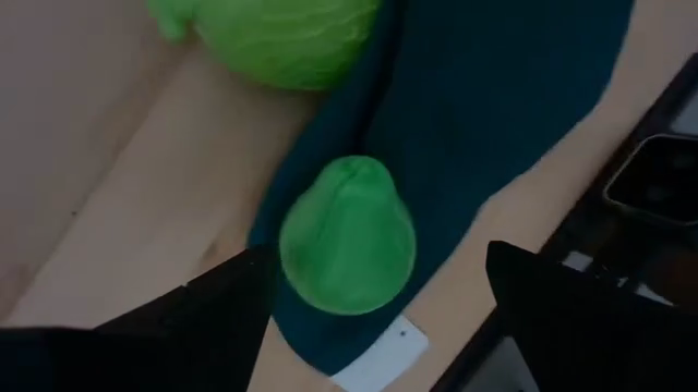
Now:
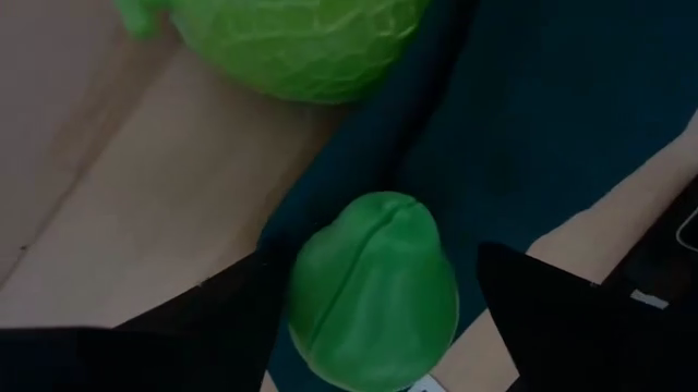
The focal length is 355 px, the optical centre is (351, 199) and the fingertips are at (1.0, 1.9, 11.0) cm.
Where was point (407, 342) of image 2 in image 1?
[374, 270]
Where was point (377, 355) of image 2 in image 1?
[353, 282]
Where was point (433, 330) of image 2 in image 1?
[394, 260]
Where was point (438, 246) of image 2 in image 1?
[395, 193]
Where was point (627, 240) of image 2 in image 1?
[568, 200]
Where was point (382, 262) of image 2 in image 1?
[351, 203]
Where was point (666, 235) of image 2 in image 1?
[597, 193]
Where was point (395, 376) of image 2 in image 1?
[367, 293]
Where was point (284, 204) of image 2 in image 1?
[276, 175]
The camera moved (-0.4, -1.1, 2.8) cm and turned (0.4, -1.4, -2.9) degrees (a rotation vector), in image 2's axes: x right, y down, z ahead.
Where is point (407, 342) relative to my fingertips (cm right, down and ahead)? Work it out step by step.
Same point in image 1: (374, 270)
Lens distortion: small
With the camera's turn undone = (374, 270) rotated by (-0.4, 1.4, 2.9) degrees = (379, 274)
Disparity in y = 274 - 342 = -68 px
Pixels from centre = 274 - 199 = 75 px
Depth = (focal length * move down - pixels from centre * move ahead) / disparity = (355 * (-1.1) - 75 * 2.8) / (-68) = (-390.5 - 210) / (-68) = -600.5 / (-68) = 8.8 cm
Right of the camera = (x - centre x) * depth / focal length = (407 - 351) * 8.8 / 355 = 1.4 cm
Down from the camera = (y - centre y) * depth / focal length = (342 - 199) * 8.8 / 355 = 3.5 cm
From the fingertips = (right, down, depth) - fingertips = (1.4, 3.5, 8.8) - (1.0, 1.9, 11.0) = (0.4, 1.6, -2.2) cm
Between the fingers? maybe
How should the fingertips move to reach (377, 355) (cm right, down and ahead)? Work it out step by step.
Same point in image 1: (353, 282)
Lens distortion: small
With the camera's turn undone = (353, 282) rotated by (-0.4, 1.4, 2.9) degrees = (357, 285)
Disparity in y = 285 - 355 = -70 px
Pixels from centre = 285 - 199 = 86 px
Depth = (focal length * move down - pixels from centre * move ahead) / disparity = (355 * (-1.1) - 86 * 2.8) / (-70) = (-390.5 - 240.8) / (-70) = -631.3 / (-70) = 9.0 cm
Right of the camera = (x - centre x) * depth / focal length = (377 - 351) * 9.0 / 355 = 0.7 cm
Down from the camera = (y - centre y) * depth / focal length = (355 - 199) * 9.0 / 355 = 4.0 cm
From the fingertips = (right, down, depth) - fingertips = (0.7, 4.0, 9.0) - (1.0, 1.9, 11.0) = (-0.3, 2.1, -2.0) cm
Between the fingers? maybe
